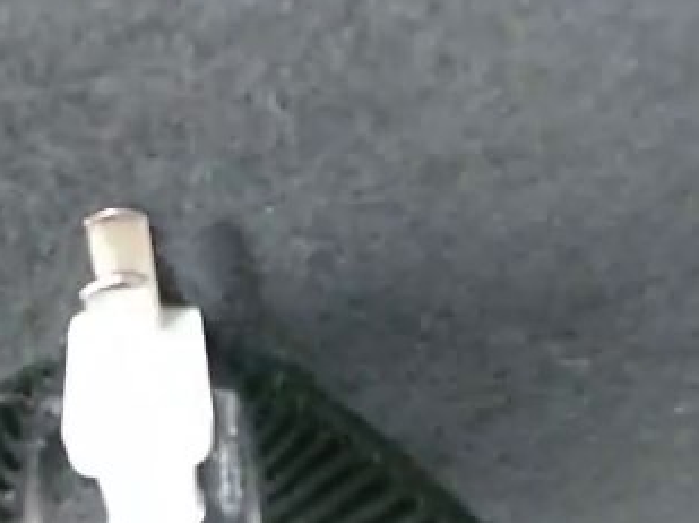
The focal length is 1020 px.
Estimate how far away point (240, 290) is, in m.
0.138
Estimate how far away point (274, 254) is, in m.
0.135
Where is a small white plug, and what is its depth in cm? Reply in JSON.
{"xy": [152, 374], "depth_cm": 11.9}
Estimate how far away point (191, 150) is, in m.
0.127
